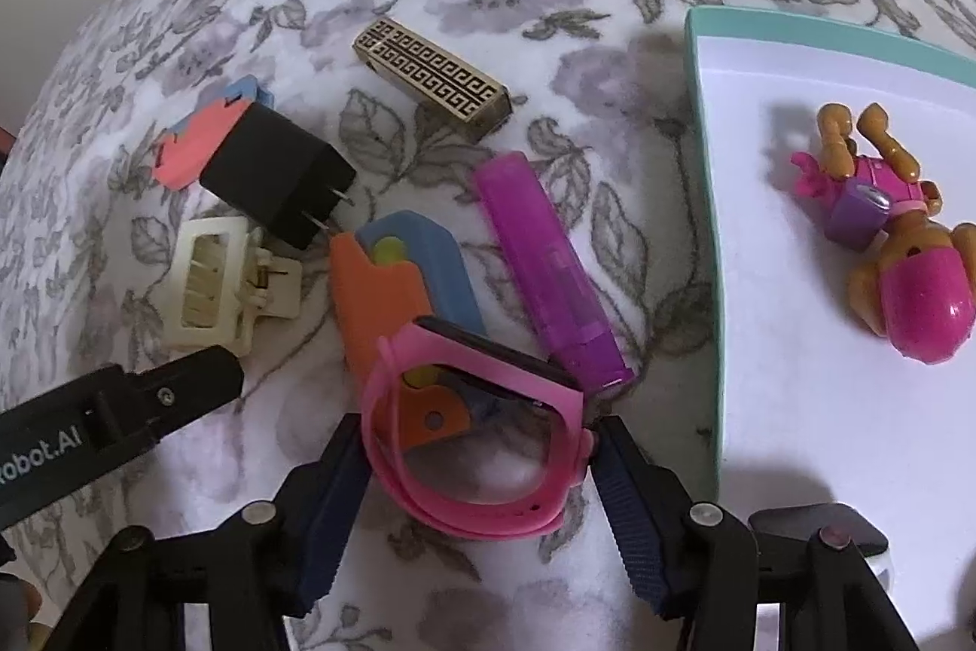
Operator: How wide must the gripper open to fit around the purple lighter @ (552, 268)? Answer in a sentence.
Robot: Edge to edge, the purple lighter @ (552, 268) spans 20 mm.
Operator: Estimate the distance that separates the purple lighter @ (552, 268) and the white tray @ (808, 411). Answer in a sentence.
Robot: The direct distance between the purple lighter @ (552, 268) and the white tray @ (808, 411) works out to 90 mm.
